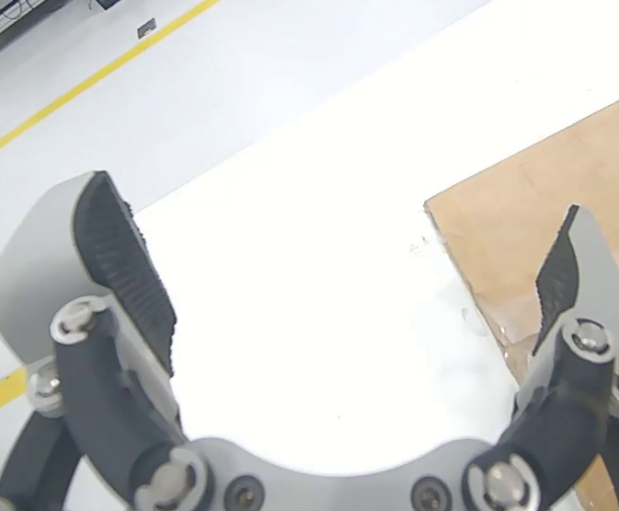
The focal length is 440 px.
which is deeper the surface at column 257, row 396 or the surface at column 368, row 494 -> The surface at column 257, row 396.
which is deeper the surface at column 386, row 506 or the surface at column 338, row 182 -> The surface at column 338, row 182.
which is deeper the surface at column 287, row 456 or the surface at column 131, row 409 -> The surface at column 287, row 456.
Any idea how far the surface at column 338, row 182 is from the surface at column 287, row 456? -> 31.2 centimetres.
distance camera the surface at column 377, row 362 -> 46.1 centimetres.
